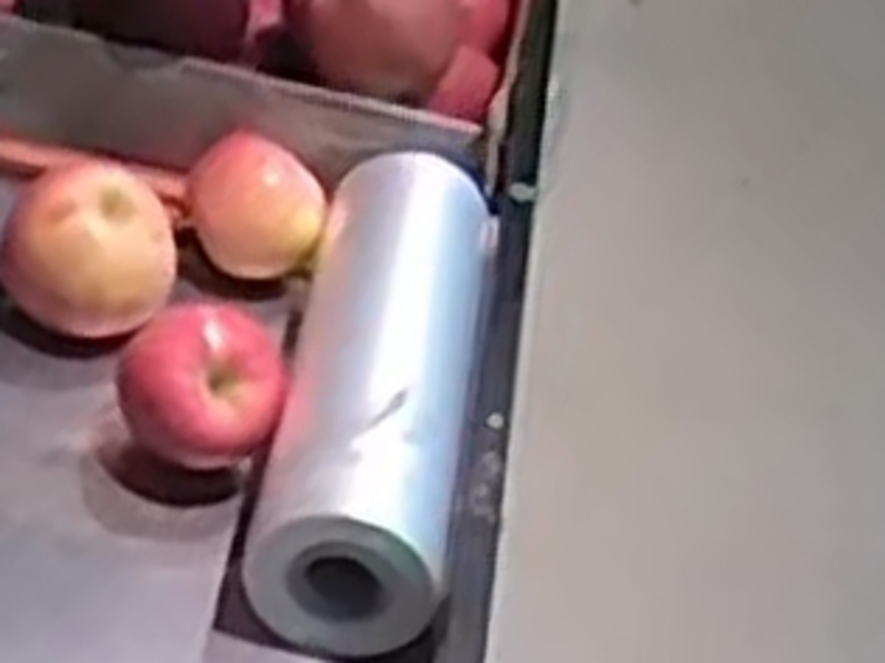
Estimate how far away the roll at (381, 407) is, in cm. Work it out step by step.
Edges: (403, 152), (330, 658)
Physical span ≈ 25.5 cm
Apparent span = √((403 - 330)² + (658 - 152)²) = 511 px
Focal length ≈ 1990 px
Distance from the camera = focal length × physical span / apparent span = 1990 × 25.5 / 511 = 99.3 cm
